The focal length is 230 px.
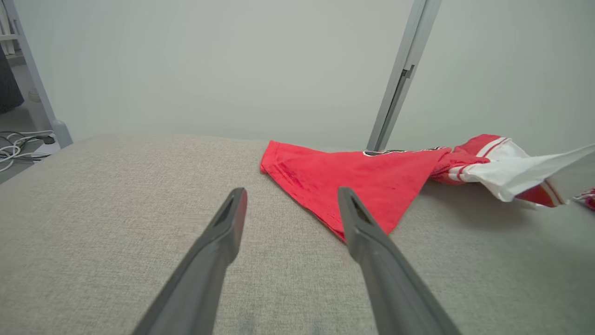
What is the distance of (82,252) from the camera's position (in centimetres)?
18.4

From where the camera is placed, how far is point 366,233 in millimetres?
77

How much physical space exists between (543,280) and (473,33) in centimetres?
64.0

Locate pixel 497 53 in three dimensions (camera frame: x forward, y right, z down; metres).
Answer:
(0.614, 0.558, -0.304)

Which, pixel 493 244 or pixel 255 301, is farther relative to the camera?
pixel 493 244

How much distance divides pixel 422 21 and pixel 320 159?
21.12 inches

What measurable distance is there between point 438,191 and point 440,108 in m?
0.499

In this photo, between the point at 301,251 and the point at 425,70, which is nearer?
the point at 301,251

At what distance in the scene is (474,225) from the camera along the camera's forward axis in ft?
0.869

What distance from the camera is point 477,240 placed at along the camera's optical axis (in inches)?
9.65

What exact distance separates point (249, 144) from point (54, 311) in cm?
29.5

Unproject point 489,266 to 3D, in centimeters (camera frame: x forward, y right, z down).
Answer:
(21.7, 18.7, 10.0)

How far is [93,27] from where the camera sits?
54.7cm

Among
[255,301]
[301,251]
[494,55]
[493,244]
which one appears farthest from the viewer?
[494,55]

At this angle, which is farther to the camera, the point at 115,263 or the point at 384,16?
the point at 384,16

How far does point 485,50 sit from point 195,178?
79.3 centimetres

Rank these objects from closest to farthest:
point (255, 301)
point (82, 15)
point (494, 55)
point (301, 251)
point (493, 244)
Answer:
1. point (255, 301)
2. point (301, 251)
3. point (493, 244)
4. point (82, 15)
5. point (494, 55)

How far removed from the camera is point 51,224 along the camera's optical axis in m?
0.205

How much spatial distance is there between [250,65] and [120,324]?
0.594m

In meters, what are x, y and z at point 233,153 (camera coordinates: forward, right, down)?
(0.357, -0.098, -0.015)

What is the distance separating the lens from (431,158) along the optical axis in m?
0.284

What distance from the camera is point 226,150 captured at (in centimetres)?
36.5

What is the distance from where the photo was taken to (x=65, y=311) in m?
0.146
